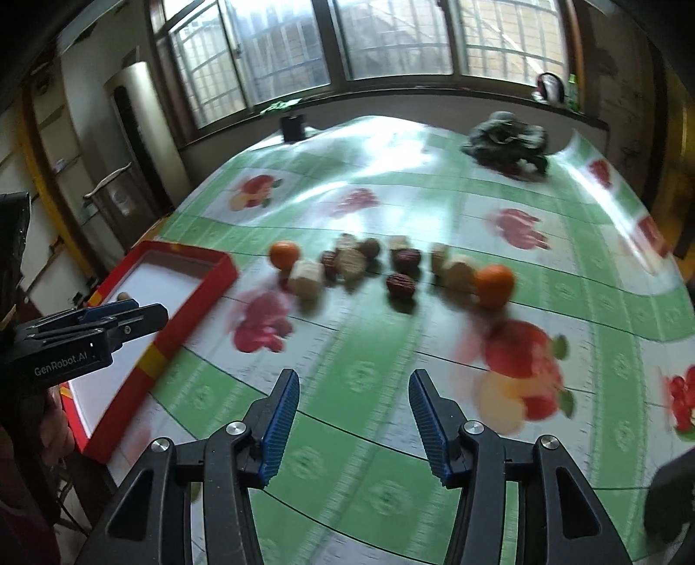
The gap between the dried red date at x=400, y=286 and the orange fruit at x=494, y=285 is 47 millimeters.
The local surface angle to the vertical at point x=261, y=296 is 90°.
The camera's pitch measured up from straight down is 48°.
